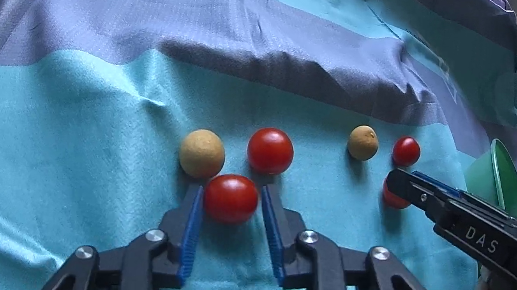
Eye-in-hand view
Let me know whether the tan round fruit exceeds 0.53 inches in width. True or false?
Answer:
true
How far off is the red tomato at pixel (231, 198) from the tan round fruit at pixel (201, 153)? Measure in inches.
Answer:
roughly 1.1 inches
